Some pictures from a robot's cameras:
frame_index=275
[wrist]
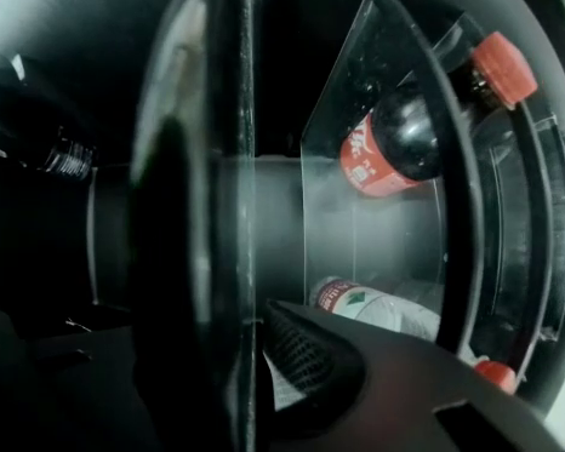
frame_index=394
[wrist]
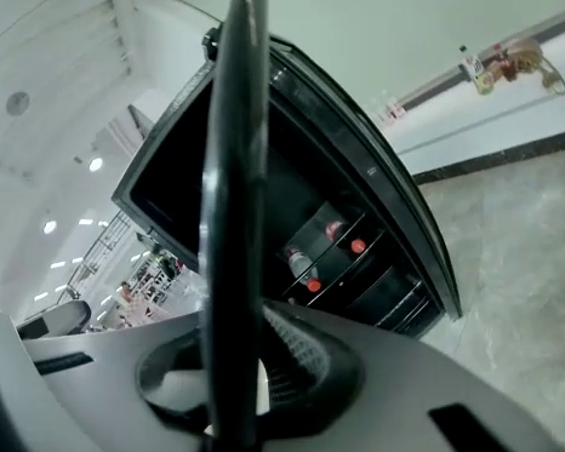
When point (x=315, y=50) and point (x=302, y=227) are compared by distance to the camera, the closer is point (x=302, y=227).
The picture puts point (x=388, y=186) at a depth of 32 cm.
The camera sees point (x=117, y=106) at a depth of 153 cm.
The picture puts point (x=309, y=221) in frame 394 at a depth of 65 cm.
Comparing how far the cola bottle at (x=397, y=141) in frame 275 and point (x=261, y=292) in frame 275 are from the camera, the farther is point (x=261, y=292) in frame 275.
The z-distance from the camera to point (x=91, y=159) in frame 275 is 18 cm.
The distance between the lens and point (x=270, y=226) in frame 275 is 27 cm.
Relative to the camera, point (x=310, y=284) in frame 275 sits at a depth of 26 cm.
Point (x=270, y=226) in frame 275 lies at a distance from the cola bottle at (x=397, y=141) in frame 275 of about 21 cm.
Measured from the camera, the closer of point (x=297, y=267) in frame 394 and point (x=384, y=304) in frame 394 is point (x=297, y=267) in frame 394.
